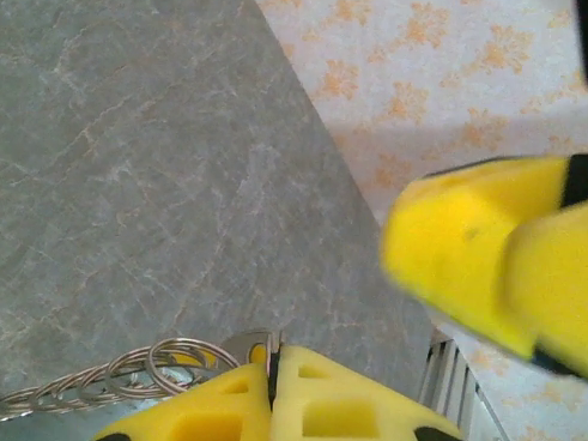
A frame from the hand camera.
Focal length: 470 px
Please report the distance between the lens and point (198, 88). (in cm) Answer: In this image, the depth of point (198, 88) is roughly 40.5 centimetres.
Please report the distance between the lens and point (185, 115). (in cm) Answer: In this image, the depth of point (185, 115) is roughly 37.6 centimetres.
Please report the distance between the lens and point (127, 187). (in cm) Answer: In this image, the depth of point (127, 187) is roughly 29.8 centimetres.
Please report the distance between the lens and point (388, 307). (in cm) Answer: In this image, the depth of point (388, 307) is roughly 54.5 centimetres.
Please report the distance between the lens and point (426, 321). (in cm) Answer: In this image, the depth of point (426, 321) is roughly 62.3 centimetres.
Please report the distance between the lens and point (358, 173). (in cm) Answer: In this image, the depth of point (358, 173) is roughly 65.1 centimetres.
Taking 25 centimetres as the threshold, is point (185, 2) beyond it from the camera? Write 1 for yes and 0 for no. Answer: 1
